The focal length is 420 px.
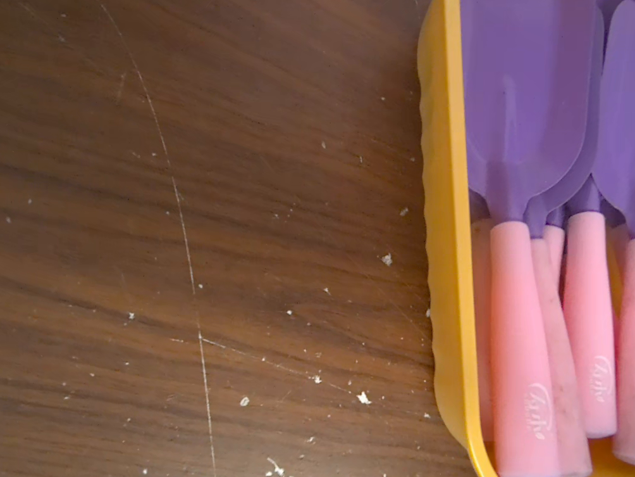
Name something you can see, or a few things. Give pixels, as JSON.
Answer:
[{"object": "yellow box", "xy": [453, 239]}]

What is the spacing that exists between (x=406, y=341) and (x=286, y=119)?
11.7 centimetres

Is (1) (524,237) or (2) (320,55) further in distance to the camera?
(2) (320,55)

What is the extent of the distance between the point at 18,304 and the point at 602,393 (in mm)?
258

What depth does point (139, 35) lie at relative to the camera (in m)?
0.213

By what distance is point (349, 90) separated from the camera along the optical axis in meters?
0.222

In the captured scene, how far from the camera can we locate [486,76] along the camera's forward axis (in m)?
0.198

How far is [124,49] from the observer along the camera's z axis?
212mm

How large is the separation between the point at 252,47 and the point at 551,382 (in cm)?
19.7

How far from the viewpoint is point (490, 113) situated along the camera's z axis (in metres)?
0.198

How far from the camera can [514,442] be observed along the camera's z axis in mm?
154

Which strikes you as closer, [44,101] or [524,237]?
[524,237]

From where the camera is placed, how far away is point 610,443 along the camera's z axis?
17.4 cm

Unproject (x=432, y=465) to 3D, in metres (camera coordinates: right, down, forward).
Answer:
(0.061, 0.114, 0.208)

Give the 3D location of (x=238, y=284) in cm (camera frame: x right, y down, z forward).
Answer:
(-3.4, 2.1, 20.8)

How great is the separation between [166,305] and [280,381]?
60 millimetres

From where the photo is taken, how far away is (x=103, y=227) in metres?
0.204
